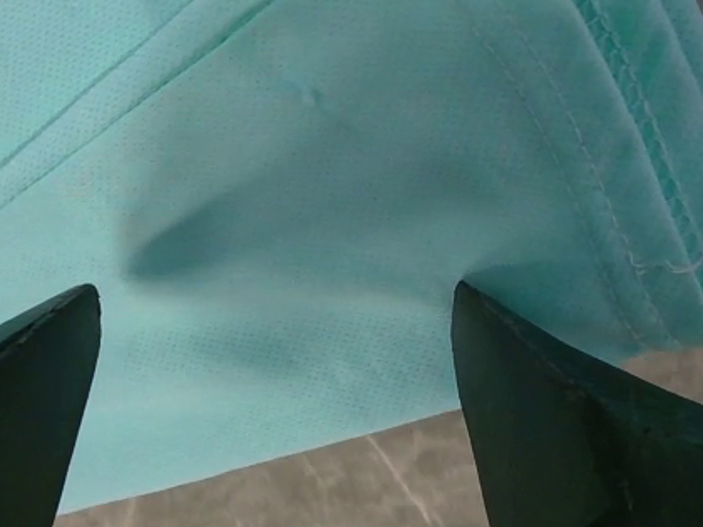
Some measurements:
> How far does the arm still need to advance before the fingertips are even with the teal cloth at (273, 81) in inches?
1.1 in.
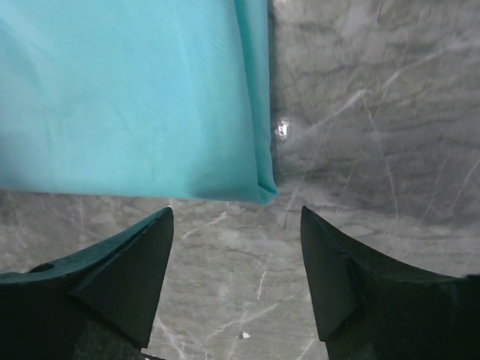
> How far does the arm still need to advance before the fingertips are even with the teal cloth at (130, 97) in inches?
1.7 in.
